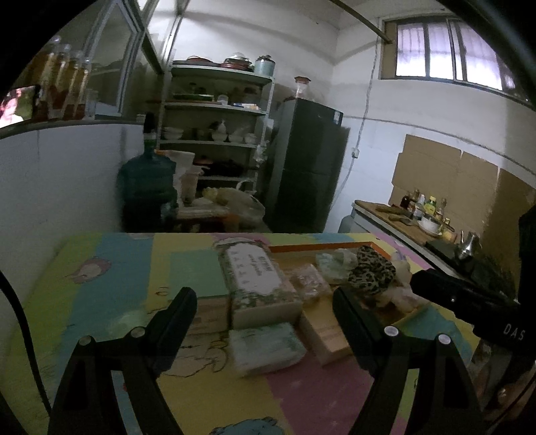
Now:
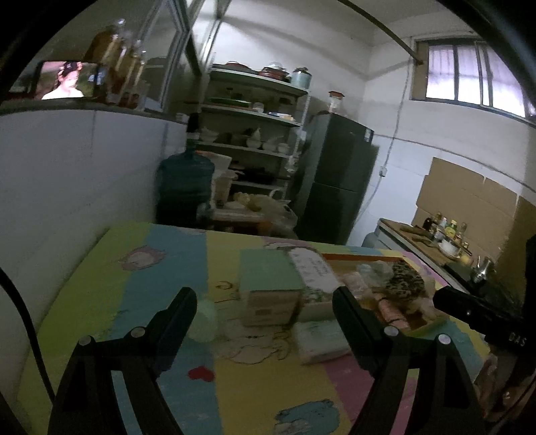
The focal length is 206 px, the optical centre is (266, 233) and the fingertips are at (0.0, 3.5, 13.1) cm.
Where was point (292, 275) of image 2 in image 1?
[220, 278]
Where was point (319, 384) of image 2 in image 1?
[259, 400]
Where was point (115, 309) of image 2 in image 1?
[65, 324]
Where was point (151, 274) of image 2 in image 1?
[97, 285]
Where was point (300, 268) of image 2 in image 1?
[236, 268]
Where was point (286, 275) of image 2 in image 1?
[213, 279]
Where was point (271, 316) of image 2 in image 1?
[204, 324]
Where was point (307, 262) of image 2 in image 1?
[245, 260]
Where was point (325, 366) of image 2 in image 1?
[267, 379]
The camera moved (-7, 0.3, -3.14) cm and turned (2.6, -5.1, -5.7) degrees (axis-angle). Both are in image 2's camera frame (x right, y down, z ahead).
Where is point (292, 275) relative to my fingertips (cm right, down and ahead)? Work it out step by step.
Match in image 1: (220, 278)
Lens distortion: small
Corrected for the turn = (220, 278) rotated by (-2.6, 5.1, 5.7) degrees = (234, 283)
Shift in x = 234 - 292 = -58 px
Pixels from centre = 234 - 266 = -32 px
Depth = (focal length * move right - pixels from centre * move ahead) / shift = (206 * (-7) - (-32) * (-3.14)) / (-58) = (-1442 - 100.48) / (-58) = -1542.48 / (-58) = 26.6 cm
Right of the camera ~ 3.5 cm
Down from the camera ~ 5.5 cm
Offset = (right, down, depth) - fingertips = (3.5, 5.5, 26.6) - (0.0, 3.5, 13.1) = (3.5, 2.0, 13.5) cm
Between the fingers? no
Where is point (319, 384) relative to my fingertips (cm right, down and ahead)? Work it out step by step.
Match in image 1: (259, 400)
Lens distortion: too large to triangulate
Depth by eye ~ 18.2 cm
Right of the camera ~ 6.0 cm
Down from the camera ~ 17.3 cm
Offset = (right, down, depth) - fingertips = (6.0, 17.3, 18.2) - (0.0, 3.5, 13.1) = (6.0, 13.8, 5.1) cm
Between the fingers? no
